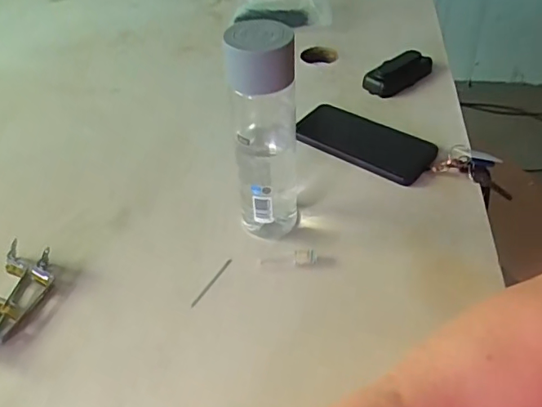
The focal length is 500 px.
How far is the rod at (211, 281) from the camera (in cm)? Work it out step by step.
Opposite edges: (231, 258), (191, 307)
Physical size ≈ 5.8 cm
Apparent size = √((231 − 191)² + (307 − 258)²) = 63 px
Depth = focal length × physical size ÷ apparent size = 500 × 5.8 ÷ 63 = 46.0 cm
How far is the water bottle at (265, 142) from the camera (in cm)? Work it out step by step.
Opposite edges: (257, 19), (266, 238)
Physical size ≈ 19.6 cm
Apparent size = √((266 − 257)² + (238 − 19)²) = 219 px
Depth = focal length × physical size ÷ apparent size = 500 × 19.6 ÷ 219 = 44.7 cm
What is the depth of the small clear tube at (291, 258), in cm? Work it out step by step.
Opposite edges: (258, 261), (317, 256)
Physical size ≈ 5.5 cm
Apparent size = √((317 − 258)² + (261 − 256)²) = 59 px
Depth = focal length × physical size ÷ apparent size = 500 × 5.5 ÷ 59 = 46.6 cm
